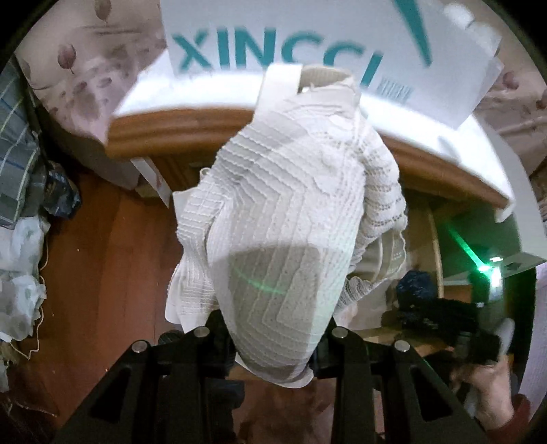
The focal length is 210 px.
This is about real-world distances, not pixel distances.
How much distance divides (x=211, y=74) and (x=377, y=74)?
0.457 ft

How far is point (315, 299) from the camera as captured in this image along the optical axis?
2.44 inches

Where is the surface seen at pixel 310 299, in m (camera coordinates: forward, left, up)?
(0.062, -0.012, -0.020)

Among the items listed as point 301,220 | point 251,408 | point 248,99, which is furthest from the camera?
point 251,408

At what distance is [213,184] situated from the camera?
0.228 ft

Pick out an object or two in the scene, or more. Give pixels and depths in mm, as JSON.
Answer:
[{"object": "cabinet", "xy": [191, 126], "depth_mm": 122}]

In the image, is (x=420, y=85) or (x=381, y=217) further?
(x=420, y=85)

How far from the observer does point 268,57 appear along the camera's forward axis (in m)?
0.125

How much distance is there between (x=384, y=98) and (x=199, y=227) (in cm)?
18.1

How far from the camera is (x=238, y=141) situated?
61 mm

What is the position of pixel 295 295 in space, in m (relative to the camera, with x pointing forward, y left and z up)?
(0.061, -0.008, -0.018)

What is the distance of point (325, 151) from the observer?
0.054 meters

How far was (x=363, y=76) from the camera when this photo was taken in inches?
5.09

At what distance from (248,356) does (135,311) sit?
591 millimetres

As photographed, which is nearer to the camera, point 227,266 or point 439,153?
point 227,266

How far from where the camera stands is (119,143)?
0.404 ft

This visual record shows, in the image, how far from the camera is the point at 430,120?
135 mm

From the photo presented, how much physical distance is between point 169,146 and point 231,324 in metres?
0.128
